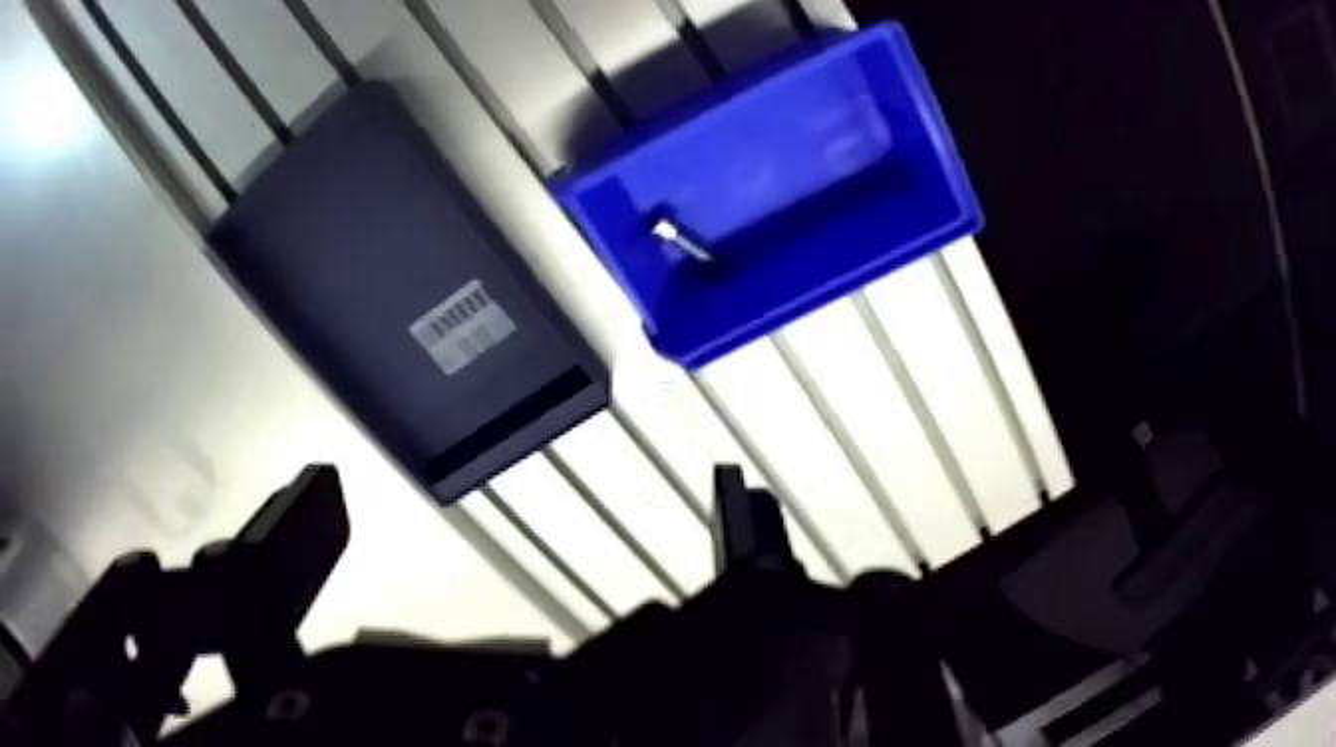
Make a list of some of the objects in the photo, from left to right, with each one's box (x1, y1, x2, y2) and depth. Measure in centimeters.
dark gray box: [211, 83, 608, 503], 37.9 cm
blue plastic bin: [551, 24, 982, 370], 38.0 cm

